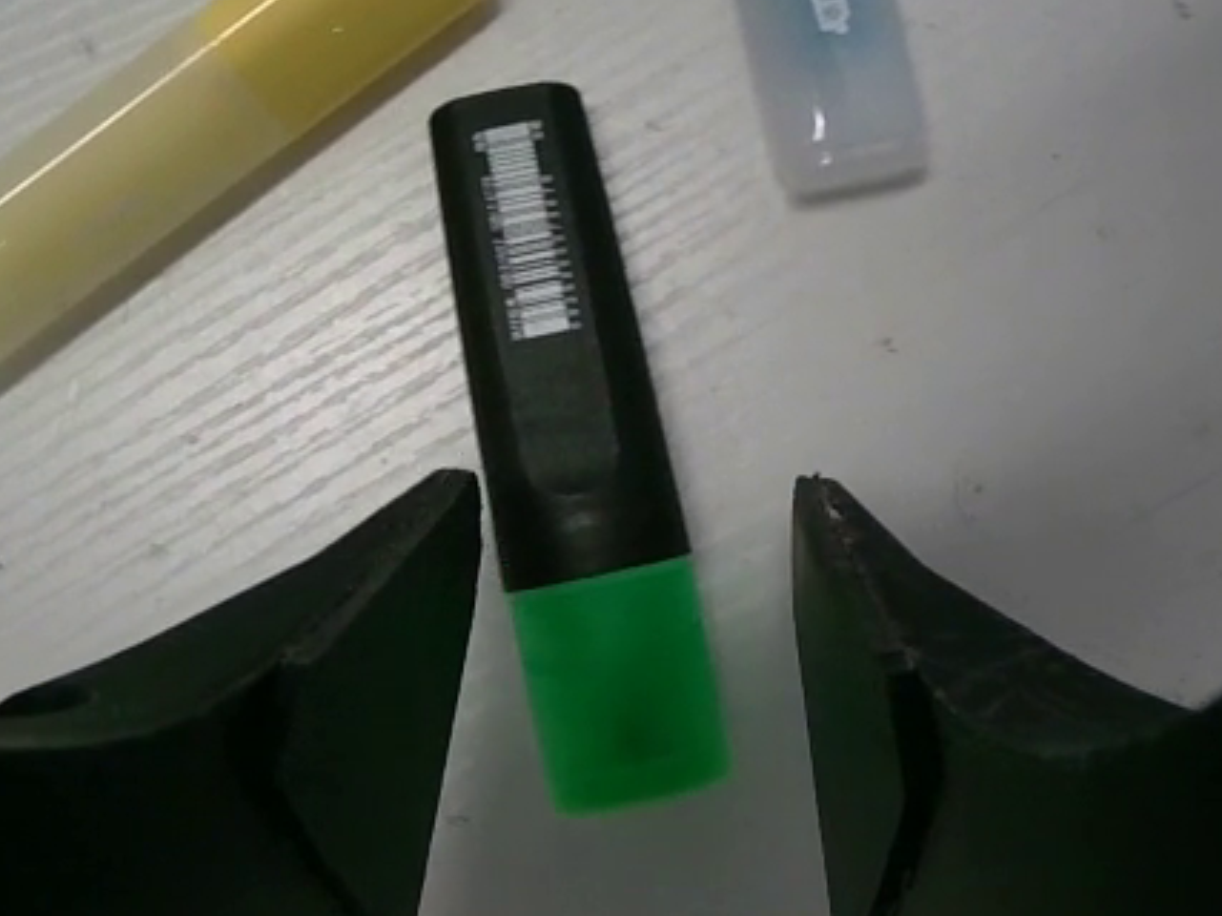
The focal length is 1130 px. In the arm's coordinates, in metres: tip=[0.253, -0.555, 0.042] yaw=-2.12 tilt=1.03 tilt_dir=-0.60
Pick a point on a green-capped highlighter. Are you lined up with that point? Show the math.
Green-capped highlighter: at (588, 519)
Spot straight below the gripper: (627, 500)
Gap right in the image ≈ -0.006 m
Gap up in the image ≈ -0.003 m
Image right, in the arm's axes = (cos(yaw), sin(yaw)) = (cos(-2.12), sin(-2.12)) = (-0.522, -0.853)
Image up, in the arm's axes = (-sin(yaw), cos(yaw)) = (0.853, -0.522)
Move = gap right × image right + gap up × image up = -0.006 × (-0.522, -0.853) + (-0.003) × (0.853, -0.522) = (0.001, 0.007) m
Goal = tip + move = (0.253, -0.555) + (0.001, 0.007) = (0.254, -0.548) m
Length of the move = √(0.001² + 0.007²) = 0.007 m
Lined up (within 0.02 m)? 0.007 < 0.02, so yes
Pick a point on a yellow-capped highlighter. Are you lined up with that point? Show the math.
Yellow-capped highlighter: at (344, 1)
Spot straight below the gripper: (627, 500)
Gap right in the image ≈ -0.042 m
Gap up in the image ≈ 0.071 m
Image right, in the arm's axes = (cos(yaw), sin(yaw)) = (cos(-2.12), sin(-2.12)) = (-0.522, -0.853)
Image up, in the arm's axes = (-sin(yaw), cos(yaw)) = (0.853, -0.522)
Move = gap right × image right + gap up × image up = -0.042 × (-0.522, -0.853) + 0.071 × (0.853, -0.522) = (0.082, -0.001) m
Goal = tip + move = (0.253, -0.555) + (0.082, -0.001) = (0.335, -0.556) m
Length of the move = √(0.082² + (-0.001)²) = 0.082 m
Lined up (within 0.02 m)? 0.082 ≥ 0.02, so no
